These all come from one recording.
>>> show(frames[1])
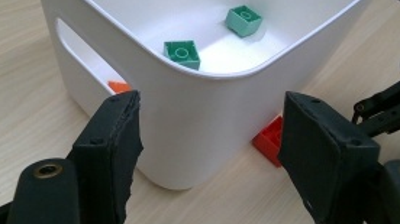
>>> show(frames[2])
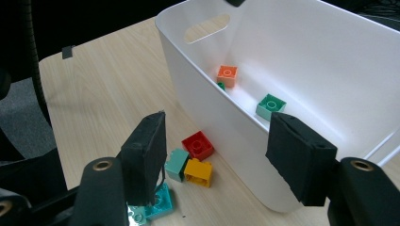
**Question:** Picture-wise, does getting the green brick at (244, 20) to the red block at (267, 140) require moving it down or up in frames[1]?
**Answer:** down

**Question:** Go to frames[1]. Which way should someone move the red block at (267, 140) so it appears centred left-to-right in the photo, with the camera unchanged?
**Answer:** left

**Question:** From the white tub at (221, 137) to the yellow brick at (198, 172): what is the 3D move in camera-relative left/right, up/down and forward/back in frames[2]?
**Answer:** left: 1.0 in, then down: 1.8 in, then forward: 0.7 in

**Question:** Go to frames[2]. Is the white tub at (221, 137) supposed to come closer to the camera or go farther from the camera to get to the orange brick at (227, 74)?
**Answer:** farther

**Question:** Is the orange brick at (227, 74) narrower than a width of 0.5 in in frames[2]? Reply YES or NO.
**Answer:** NO

